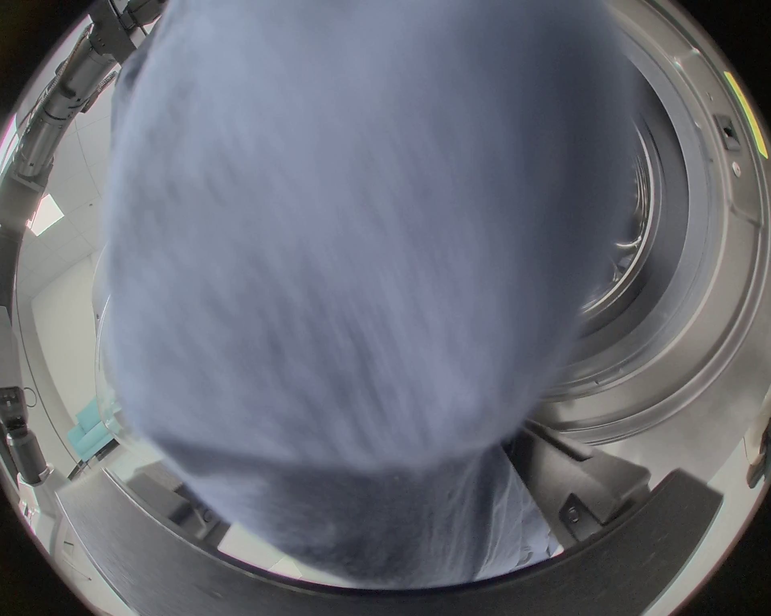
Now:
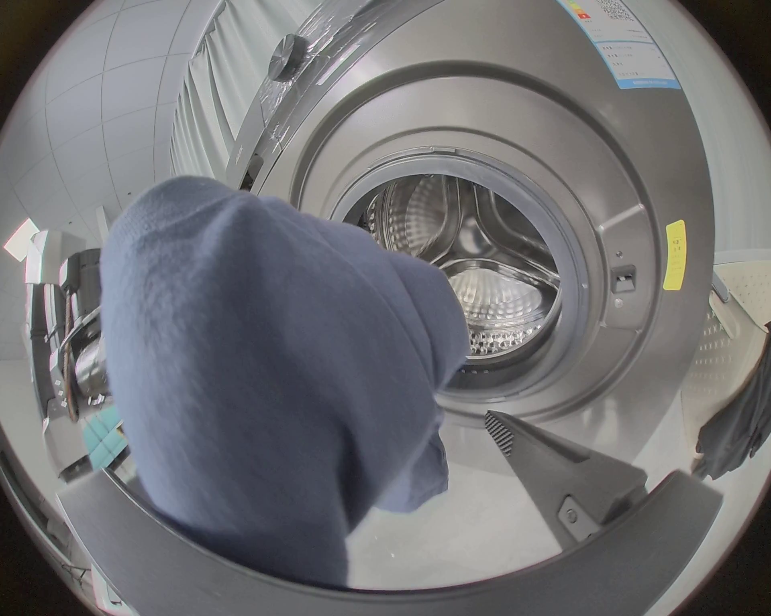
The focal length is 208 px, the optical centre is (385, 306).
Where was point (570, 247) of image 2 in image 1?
moved
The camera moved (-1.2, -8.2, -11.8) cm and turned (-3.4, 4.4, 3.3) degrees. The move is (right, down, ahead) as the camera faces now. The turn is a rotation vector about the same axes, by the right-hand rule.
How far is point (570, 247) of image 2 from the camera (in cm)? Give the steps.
Same point in image 1: it moved, so can't triangulate
Estimated depth ~ 12.2 cm
